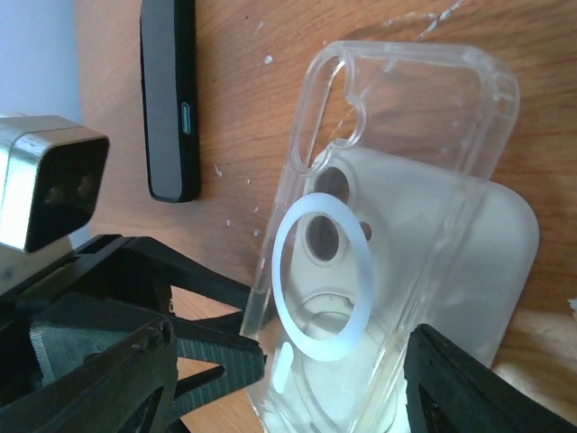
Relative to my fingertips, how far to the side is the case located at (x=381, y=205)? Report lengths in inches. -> My estimate is 1.0 in to the right.
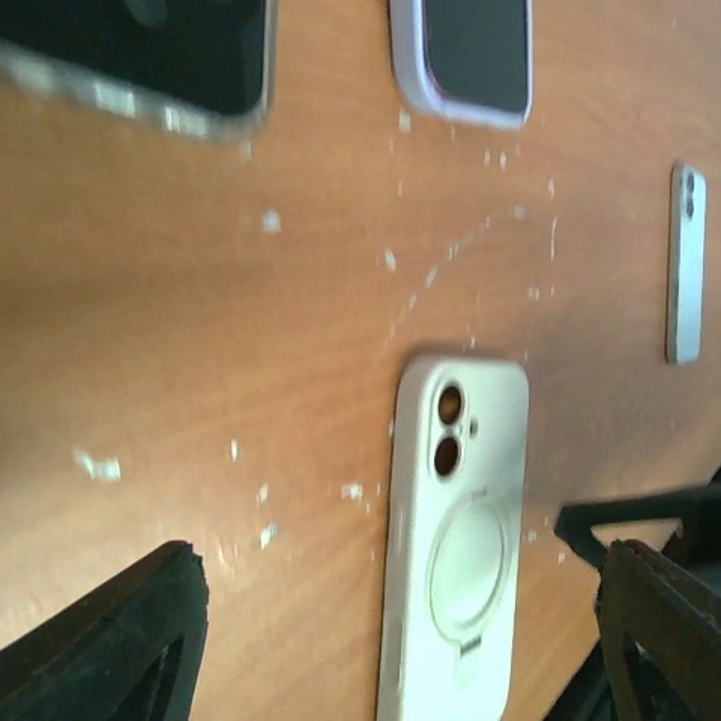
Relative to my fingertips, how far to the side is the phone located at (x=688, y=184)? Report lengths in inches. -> My estimate is 8.4 in to the right.
